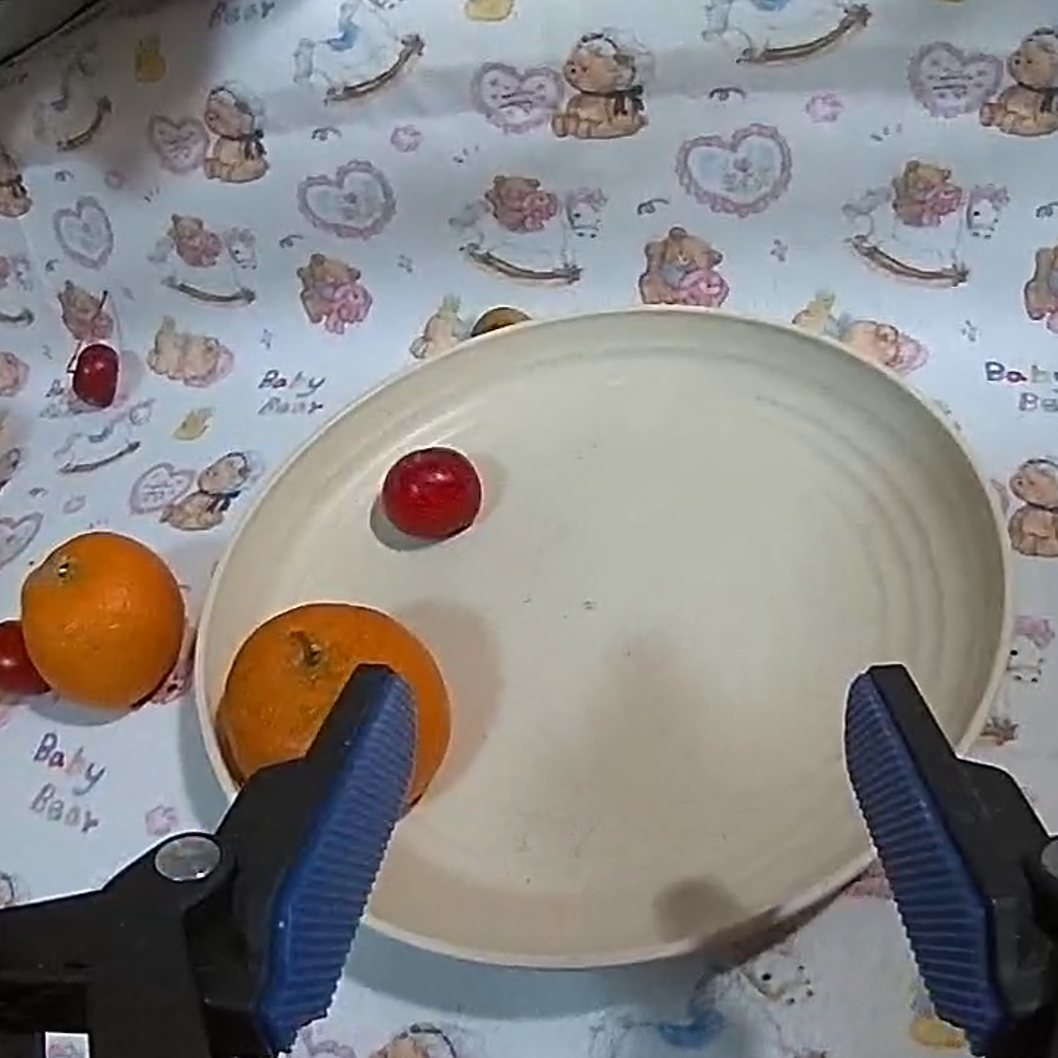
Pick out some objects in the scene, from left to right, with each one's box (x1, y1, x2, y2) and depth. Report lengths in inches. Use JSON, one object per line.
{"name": "orange fruit", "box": [19, 532, 185, 710], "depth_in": 8.0}
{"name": "red cherry", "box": [71, 342, 119, 409], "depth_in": 12.9}
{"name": "beige round plate", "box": [195, 309, 1008, 967], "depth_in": 9.2}
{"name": "orange fruit", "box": [215, 602, 450, 802], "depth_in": 6.6}
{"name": "red cherry", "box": [381, 447, 482, 541], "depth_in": 9.3}

